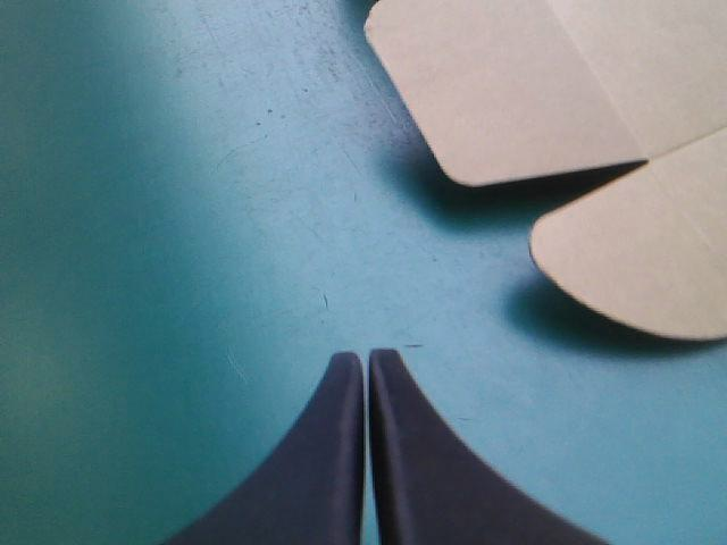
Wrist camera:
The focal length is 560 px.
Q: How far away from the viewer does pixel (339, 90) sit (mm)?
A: It's roughly 383 mm from the lens.
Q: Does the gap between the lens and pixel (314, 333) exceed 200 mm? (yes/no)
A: Yes
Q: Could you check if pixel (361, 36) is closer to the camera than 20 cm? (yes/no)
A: No
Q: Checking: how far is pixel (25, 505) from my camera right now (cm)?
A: Close to 24.6 cm.
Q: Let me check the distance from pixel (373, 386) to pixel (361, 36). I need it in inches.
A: Straight line: 14.2 in.
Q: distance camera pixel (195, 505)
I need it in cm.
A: Depth: 24.3 cm.
